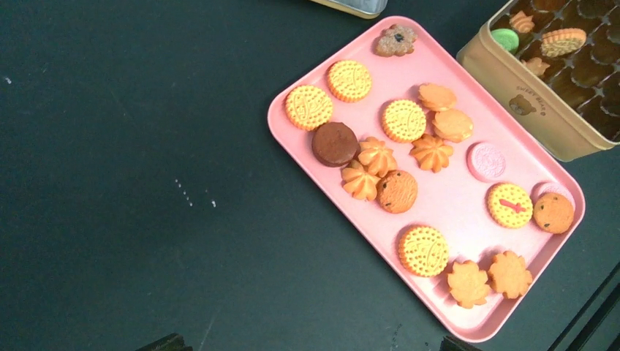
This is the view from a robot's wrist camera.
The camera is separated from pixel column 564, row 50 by 13.1 in.
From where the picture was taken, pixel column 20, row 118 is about 11.4 in away.
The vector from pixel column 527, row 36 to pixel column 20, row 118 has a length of 20.7 in.
